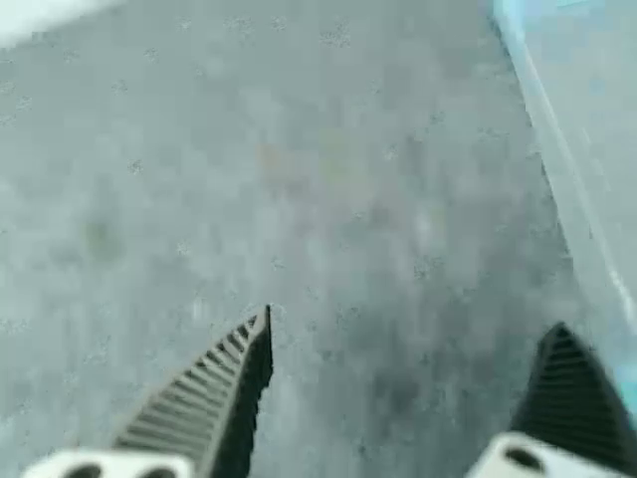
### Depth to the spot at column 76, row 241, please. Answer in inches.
9.1 in

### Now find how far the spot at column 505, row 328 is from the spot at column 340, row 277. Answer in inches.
2.5 in

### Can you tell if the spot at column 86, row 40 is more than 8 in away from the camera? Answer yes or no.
yes

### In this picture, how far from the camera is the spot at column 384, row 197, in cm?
19.5 cm

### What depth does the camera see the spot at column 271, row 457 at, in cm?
15.9 cm

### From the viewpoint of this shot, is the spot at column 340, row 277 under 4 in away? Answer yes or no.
no

